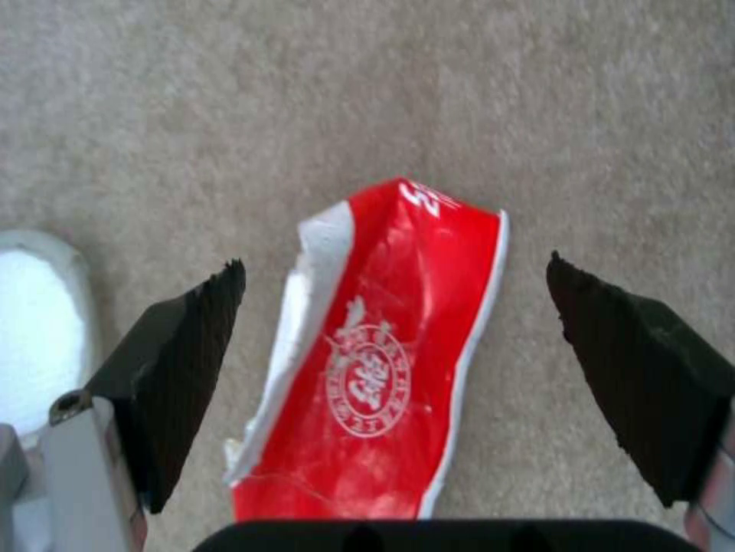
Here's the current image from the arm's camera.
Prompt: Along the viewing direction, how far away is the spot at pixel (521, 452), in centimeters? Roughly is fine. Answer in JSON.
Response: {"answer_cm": 20}

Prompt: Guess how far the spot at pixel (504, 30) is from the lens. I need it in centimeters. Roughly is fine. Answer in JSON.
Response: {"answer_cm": 20}

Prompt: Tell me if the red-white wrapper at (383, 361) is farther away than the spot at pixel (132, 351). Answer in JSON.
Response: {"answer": true}

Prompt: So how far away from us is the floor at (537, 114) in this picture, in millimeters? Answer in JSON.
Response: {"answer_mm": 198}

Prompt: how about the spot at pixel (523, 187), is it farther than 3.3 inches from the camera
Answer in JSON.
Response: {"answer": true}

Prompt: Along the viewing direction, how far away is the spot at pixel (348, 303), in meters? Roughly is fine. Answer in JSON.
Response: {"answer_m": 0.17}

